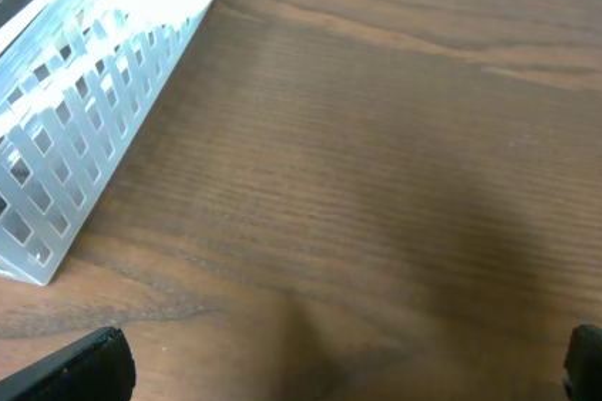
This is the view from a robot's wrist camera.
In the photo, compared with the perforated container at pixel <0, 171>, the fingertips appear lower.
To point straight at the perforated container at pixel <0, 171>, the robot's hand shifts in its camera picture up.
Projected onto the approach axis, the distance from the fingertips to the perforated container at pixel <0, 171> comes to 6.4 cm.
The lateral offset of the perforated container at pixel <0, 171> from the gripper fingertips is 10.9 cm left.
